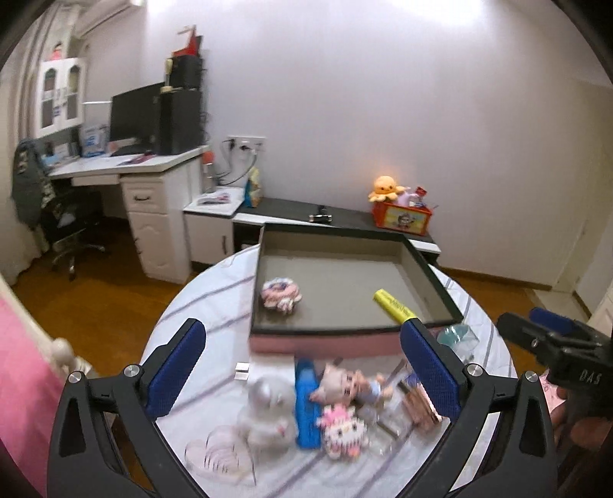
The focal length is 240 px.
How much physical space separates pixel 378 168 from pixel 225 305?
132.8 cm

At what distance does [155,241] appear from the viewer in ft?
3.726

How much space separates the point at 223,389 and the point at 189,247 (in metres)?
1.269

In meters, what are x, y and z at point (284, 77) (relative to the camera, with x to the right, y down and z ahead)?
(-0.096, -1.018, 1.098)

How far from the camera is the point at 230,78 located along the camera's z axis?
3.631ft

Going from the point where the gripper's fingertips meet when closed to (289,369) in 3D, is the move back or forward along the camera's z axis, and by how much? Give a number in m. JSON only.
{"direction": "forward", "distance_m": 0.099}

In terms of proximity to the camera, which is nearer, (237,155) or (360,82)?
(360,82)

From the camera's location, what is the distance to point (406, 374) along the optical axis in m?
0.250

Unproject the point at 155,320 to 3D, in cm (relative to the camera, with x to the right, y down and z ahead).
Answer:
(-77.2, 36.3, 105.2)

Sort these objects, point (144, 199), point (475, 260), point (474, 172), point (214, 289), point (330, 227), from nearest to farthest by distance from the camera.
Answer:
point (214, 289) → point (330, 227) → point (144, 199) → point (474, 172) → point (475, 260)

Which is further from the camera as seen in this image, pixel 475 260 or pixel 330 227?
pixel 475 260

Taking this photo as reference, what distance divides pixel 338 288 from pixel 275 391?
8.78 inches

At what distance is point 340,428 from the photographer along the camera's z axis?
0.171m

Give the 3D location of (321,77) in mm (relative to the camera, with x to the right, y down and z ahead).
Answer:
(121, -1004, 1081)

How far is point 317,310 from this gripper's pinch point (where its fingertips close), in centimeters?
20.5

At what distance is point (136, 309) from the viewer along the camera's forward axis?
1070 mm

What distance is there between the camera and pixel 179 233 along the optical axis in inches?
46.90

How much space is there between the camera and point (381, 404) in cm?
20.0

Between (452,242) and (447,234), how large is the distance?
0.094 m

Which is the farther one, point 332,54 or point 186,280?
point 186,280

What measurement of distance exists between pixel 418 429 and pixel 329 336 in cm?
15.8

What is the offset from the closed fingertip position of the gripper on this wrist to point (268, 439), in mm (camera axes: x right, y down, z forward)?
(-26, 121, 18)

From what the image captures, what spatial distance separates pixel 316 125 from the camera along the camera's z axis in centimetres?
124.7

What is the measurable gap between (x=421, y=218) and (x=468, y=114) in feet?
2.691

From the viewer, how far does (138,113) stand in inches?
42.27

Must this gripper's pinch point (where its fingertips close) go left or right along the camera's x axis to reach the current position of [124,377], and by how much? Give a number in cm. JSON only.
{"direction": "left", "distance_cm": 6.0}

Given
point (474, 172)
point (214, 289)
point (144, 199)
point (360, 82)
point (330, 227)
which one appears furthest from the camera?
point (474, 172)
